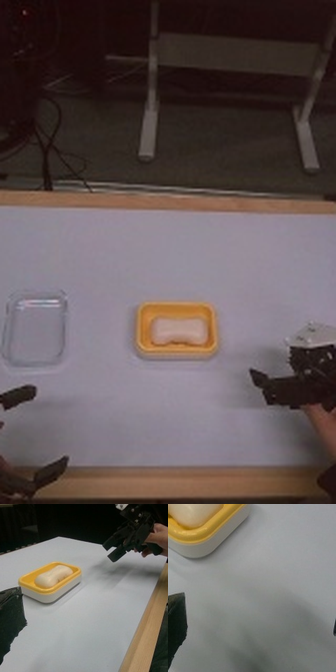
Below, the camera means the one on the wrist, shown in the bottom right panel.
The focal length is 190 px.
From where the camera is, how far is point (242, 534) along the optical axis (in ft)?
0.66

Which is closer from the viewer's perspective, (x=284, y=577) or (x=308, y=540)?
(x=284, y=577)

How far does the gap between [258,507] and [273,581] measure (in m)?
0.10

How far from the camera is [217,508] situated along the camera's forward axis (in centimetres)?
16.8

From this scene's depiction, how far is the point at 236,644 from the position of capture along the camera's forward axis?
0.15 m

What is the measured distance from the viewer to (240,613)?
6.27 inches

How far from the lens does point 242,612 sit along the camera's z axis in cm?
16.0

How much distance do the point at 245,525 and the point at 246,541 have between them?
0.02 meters

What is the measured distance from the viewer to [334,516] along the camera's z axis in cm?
22.5

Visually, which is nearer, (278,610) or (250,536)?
(278,610)

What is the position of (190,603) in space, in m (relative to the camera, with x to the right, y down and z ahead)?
(-0.053, 0.014, 0.160)

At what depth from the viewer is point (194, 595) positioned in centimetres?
16.3

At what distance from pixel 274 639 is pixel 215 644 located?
4.7 centimetres

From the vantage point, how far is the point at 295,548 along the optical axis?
19.7cm

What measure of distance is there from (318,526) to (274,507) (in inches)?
2.13

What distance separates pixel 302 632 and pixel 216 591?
8.1 centimetres

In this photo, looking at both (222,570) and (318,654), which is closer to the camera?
(318,654)

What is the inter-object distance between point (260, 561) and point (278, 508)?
0.08 metres

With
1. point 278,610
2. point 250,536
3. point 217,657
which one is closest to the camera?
point 217,657

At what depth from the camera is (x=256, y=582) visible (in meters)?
0.17

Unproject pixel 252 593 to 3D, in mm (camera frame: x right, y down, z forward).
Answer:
(0, 5, 169)

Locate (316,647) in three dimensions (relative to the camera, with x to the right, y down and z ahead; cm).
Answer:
(5.1, 4.7, 15.1)

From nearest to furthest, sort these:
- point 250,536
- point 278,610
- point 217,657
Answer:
point 217,657
point 278,610
point 250,536
